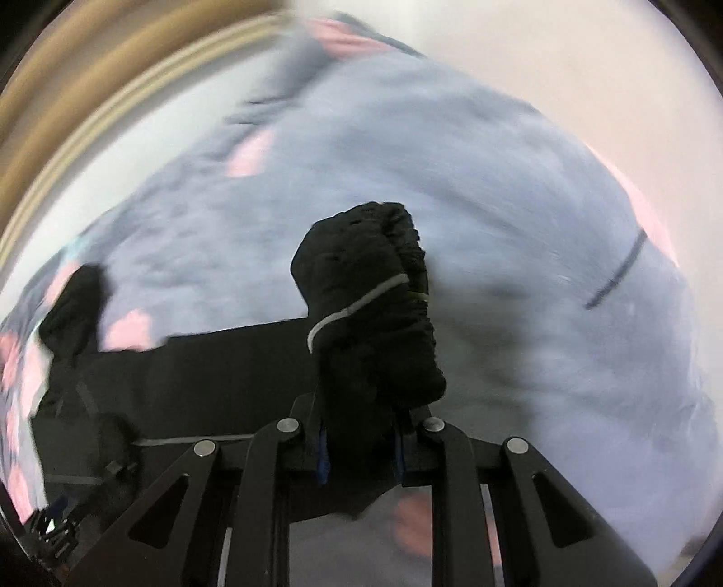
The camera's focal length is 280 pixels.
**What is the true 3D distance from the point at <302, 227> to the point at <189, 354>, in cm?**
Roughly 21cm.

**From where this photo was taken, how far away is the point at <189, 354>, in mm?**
Approximately 293mm.

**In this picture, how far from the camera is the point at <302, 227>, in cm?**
The camera is 30cm from the point at <302, 227>.

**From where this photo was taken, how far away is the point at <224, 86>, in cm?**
The camera is 46cm from the point at <224, 86>.

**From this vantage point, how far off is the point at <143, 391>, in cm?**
About 28cm from the camera.

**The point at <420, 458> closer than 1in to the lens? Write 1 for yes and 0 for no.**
0

